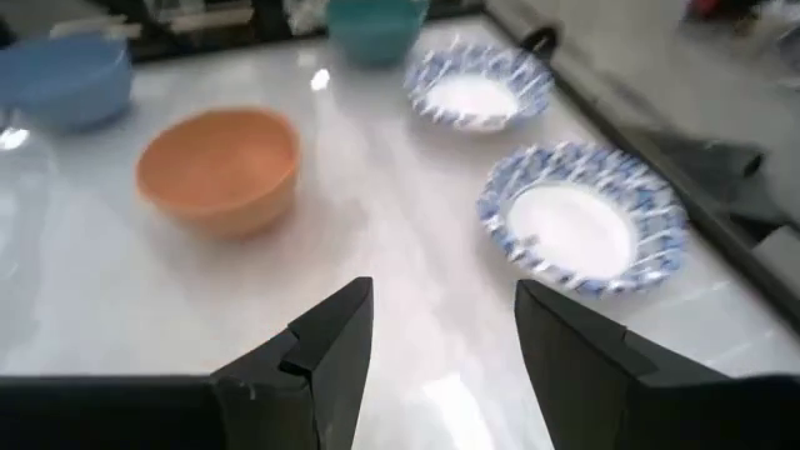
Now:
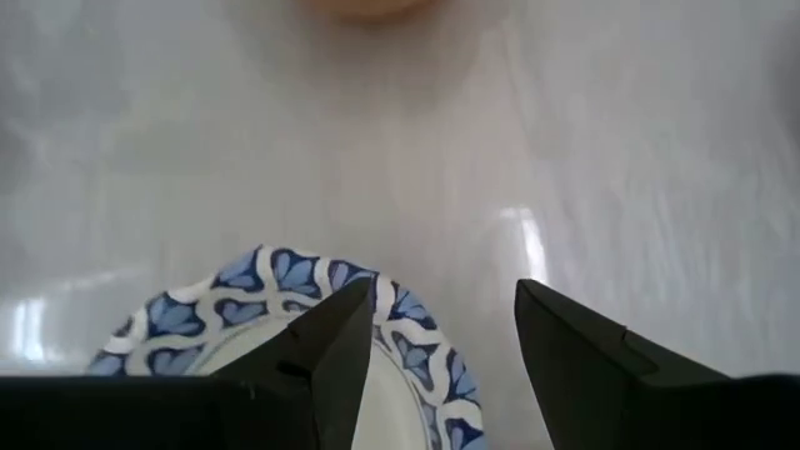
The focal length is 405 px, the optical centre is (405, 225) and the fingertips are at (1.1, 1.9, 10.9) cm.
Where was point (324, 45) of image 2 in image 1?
[208, 253]
